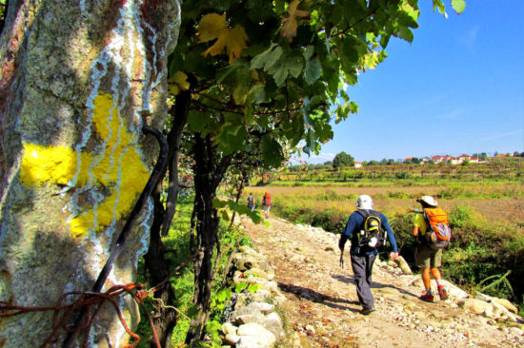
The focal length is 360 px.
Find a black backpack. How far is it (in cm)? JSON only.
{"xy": [371, 231], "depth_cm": 462.6}
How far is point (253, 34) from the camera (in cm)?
187.1
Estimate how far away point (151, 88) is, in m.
1.536
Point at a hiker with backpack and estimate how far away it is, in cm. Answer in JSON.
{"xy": [366, 246], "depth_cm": 466.8}
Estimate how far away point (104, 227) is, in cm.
146.0
